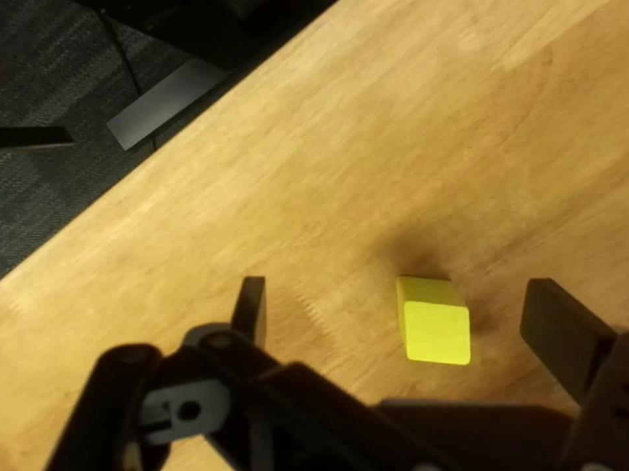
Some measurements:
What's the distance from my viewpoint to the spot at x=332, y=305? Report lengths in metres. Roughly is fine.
0.25 m.
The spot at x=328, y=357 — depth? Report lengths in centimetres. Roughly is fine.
26 cm.
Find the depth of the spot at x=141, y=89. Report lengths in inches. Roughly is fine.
41 in.
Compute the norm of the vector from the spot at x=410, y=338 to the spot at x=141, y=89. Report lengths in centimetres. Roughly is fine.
100 cm.
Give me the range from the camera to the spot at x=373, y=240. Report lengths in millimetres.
242 mm.
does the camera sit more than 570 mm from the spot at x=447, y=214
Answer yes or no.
No.
